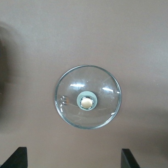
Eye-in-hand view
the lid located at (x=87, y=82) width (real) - 24.6 cm.
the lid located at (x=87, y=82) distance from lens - 57.4 cm.
